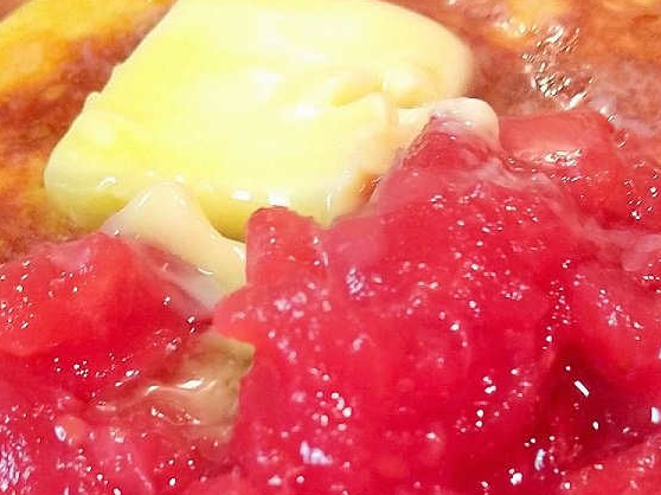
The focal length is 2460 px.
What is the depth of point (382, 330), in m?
0.168
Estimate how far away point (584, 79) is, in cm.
22.1
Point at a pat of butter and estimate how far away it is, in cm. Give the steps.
Location: (257, 104)
Edge pixels: (47, 161), (467, 47)
Apparent span = sqrt((467 - 47)^2 + (161 - 47)^2) = 435 px
True span: about 3.7 cm
Distance = focal length * true span / apparent span = 2460 * 3.7 / 435 = 20.9 cm
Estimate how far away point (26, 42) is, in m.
0.227
